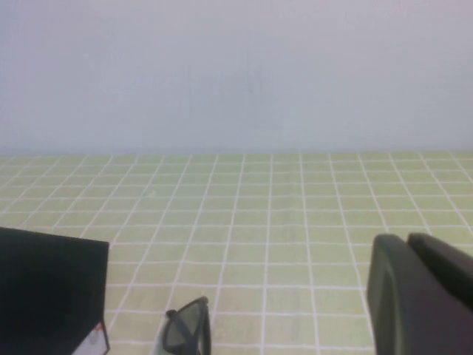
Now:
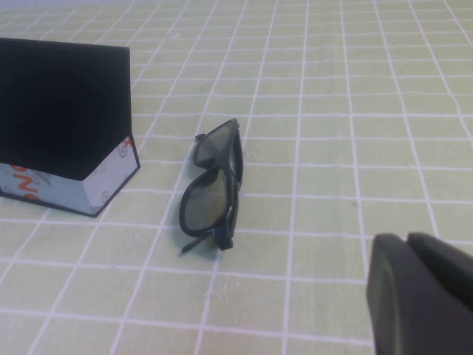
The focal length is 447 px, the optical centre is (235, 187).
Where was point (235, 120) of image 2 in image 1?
[204, 298]
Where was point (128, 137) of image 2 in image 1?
[100, 323]
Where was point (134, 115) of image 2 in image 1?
[108, 284]
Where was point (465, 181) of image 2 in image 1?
out of view
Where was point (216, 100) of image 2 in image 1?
[187, 268]
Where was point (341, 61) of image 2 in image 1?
[302, 226]
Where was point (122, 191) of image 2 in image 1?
out of view
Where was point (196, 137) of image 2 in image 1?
[167, 312]
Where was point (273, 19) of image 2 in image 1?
[241, 177]
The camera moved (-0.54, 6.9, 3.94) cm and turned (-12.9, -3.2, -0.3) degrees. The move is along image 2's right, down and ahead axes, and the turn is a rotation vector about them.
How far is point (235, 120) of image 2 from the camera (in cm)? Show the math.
Match in image 1: (204, 298)
Lens distortion: small
Corrected for the turn = (204, 298) rotated by (12.9, 3.2, 0.3) degrees = (229, 195)
Parallax in y = 195 - 120 = 75 px
Pixels from centre = 195 - 187 = 8 px
Depth = (focal length · move down - pixels from centre · move ahead) / parallax = (447 · 6.9 - 8 · 3.94) / 75 = (3084.3 - 31.52) / 75 = 3052.78 / 75 = 40.7 cm
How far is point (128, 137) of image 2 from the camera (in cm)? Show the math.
Match in image 1: (100, 323)
Lens distortion: small
Corrected for the turn = (100, 323) rotated by (12.9, 3.2, 0.3) degrees = (131, 217)
Parallax in y = 217 - 137 = 80 px
Pixels from centre = 217 - 187 = 30 px
Depth = (focal length · move down - pixels from centre · move ahead) / parallax = (447 · 6.9 - 30 · 3.94) / 80 = (3084.3 - 118.2) / 80 = 2966.1 / 80 = 37.1 cm
